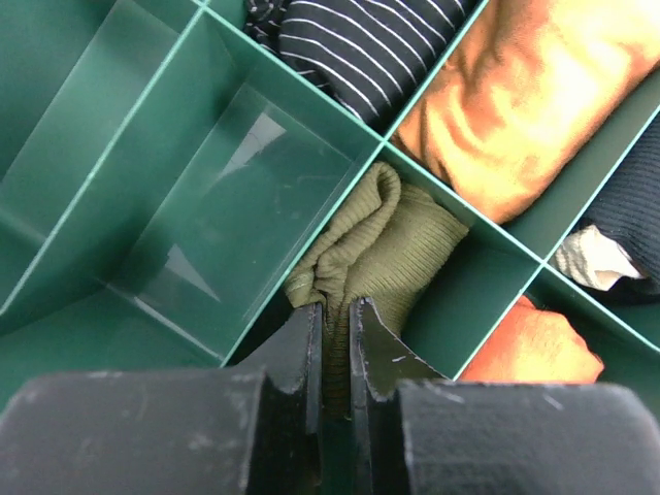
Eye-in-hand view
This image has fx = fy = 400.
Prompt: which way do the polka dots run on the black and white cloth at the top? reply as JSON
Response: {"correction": "the black and white cloth at the top has stripes, not polka dots"}

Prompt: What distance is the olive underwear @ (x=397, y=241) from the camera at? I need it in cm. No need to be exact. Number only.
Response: 14

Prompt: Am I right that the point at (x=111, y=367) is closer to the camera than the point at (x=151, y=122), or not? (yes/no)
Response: no

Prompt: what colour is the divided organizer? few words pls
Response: Dark green

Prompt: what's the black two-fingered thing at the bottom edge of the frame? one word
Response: Gripper

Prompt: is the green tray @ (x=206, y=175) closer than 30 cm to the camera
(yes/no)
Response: yes

